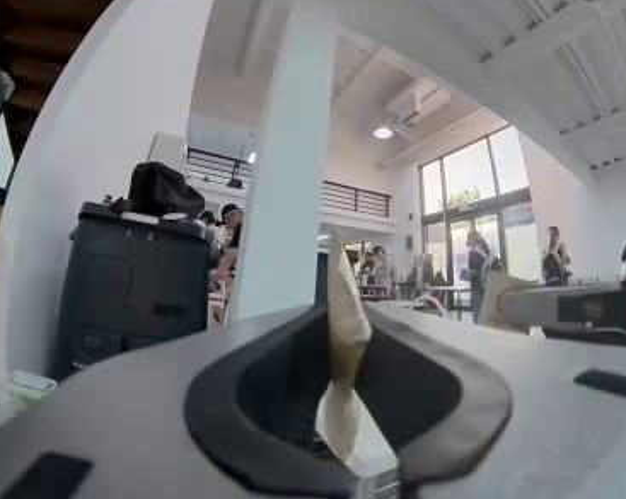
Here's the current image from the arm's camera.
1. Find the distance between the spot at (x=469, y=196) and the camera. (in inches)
Looks like 219 in.
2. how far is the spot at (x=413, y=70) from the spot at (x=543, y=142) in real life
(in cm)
About 356 cm.
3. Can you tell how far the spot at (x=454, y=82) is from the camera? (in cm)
That's 151 cm.
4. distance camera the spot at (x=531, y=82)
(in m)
The camera is 1.52 m from the spot at (x=531, y=82).
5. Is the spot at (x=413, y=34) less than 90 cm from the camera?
Nope.
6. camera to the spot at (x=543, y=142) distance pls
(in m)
2.14 m.
